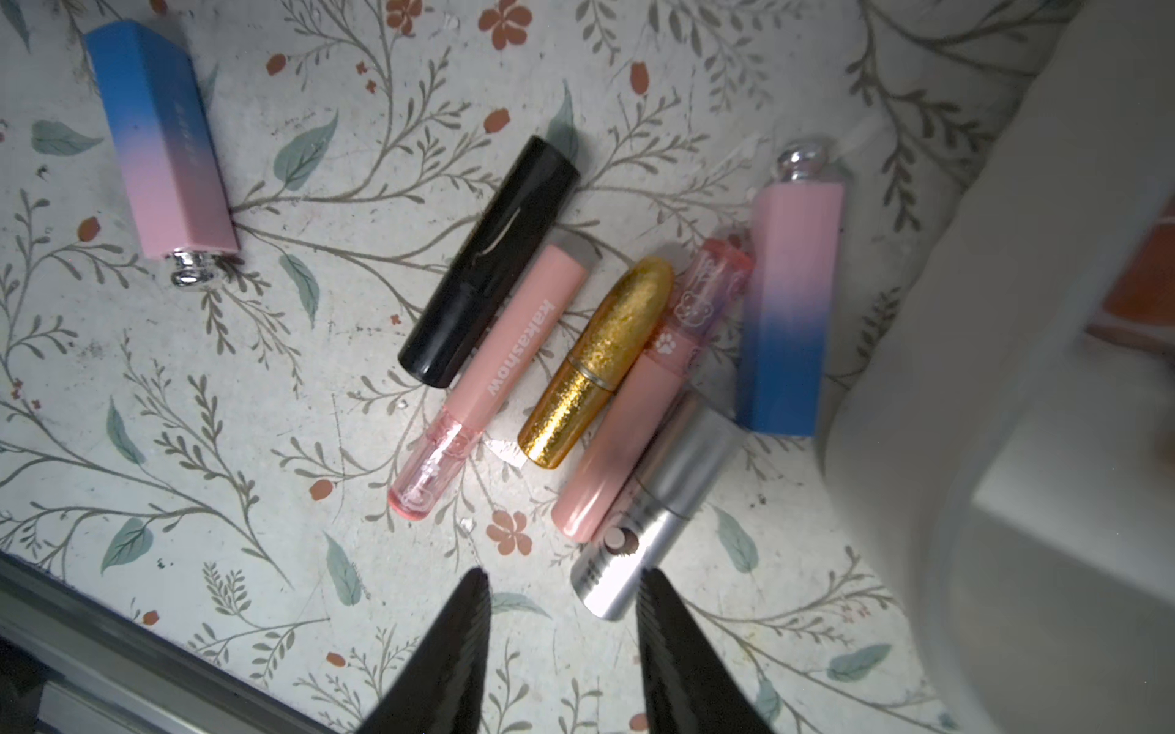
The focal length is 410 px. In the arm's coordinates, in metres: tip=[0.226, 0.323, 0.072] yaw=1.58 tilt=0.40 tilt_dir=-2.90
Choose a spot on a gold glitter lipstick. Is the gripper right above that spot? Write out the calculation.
Gold glitter lipstick: pixel (609, 345)
Going straight down, the gripper lands at: (586, 503)
Offset right in the image ~ 0.008 m
Offset up in the image ~ 0.052 m
Image right, in the arm's axes = (cos(yaw), sin(yaw)) = (cos(1.58), sin(1.58)) = (-0.009, 1.000)
Image up, in the arm's axes = (-sin(yaw), cos(yaw)) = (-1.000, -0.009)
Move = offset right * image right + offset up * image up = 0.008 * (-0.009, 1.000) + 0.052 * (-1.000, -0.009) = (-0.052, 0.008) m
Target = tip + move = (0.226, 0.323) + (-0.052, 0.008) = (0.174, 0.331) m
Distance to move = sqrt((-0.052)**2 + 0.008**2) = 0.053 m
Lined up (within 0.02 m)? 0.053 >= 0.02, so no
